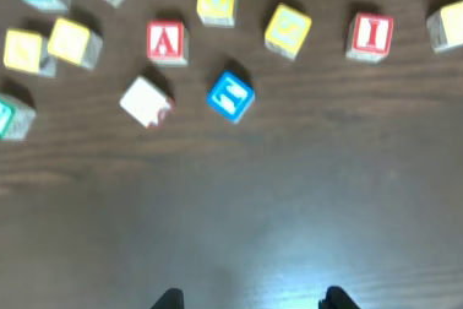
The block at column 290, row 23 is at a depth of 32.1 centimetres.
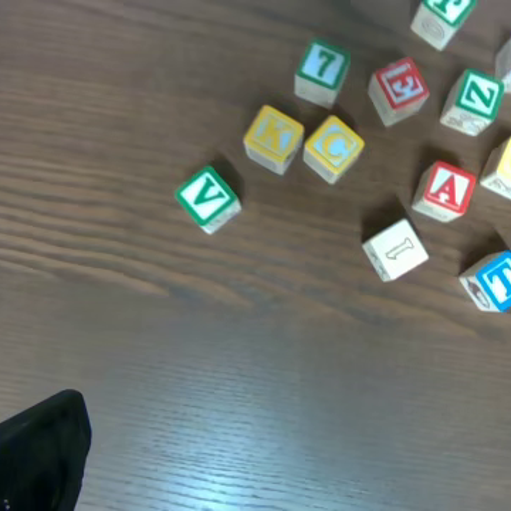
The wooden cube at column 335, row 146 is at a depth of 30.3 centimetres.
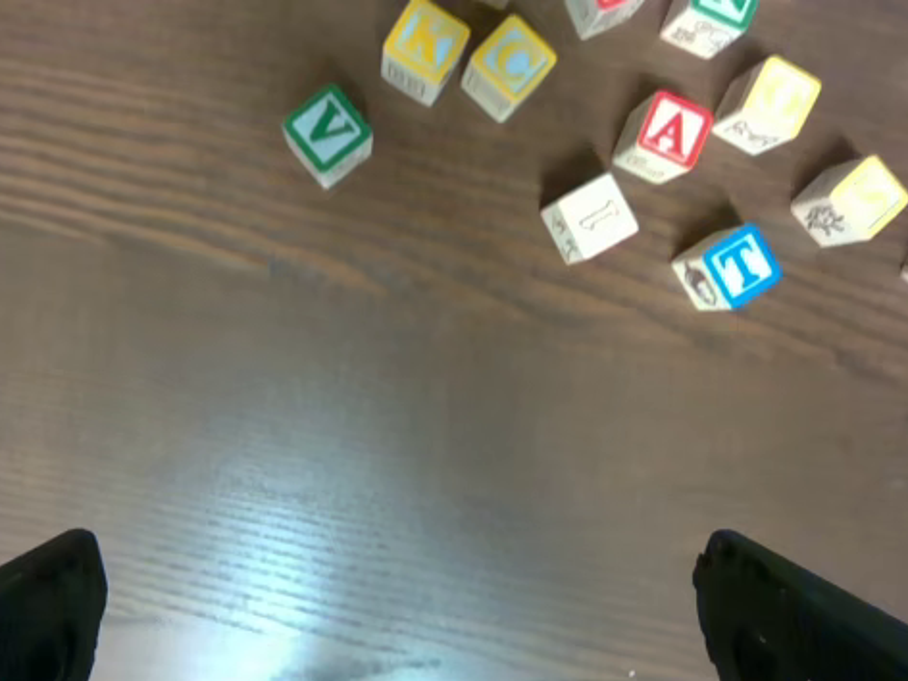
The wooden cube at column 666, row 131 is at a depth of 28.7 centimetres.
